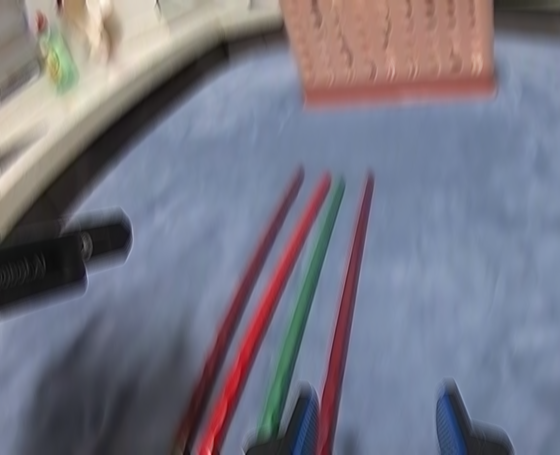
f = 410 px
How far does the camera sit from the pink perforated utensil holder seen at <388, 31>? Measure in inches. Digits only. 12.6
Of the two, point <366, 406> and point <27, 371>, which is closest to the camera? point <366, 406>
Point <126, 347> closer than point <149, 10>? yes
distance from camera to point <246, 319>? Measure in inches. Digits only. 8.6
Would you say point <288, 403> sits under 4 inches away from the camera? no
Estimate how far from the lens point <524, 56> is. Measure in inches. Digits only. 15.4
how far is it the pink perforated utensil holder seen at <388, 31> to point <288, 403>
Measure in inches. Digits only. 11.8
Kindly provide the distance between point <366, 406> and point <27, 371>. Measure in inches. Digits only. 9.9
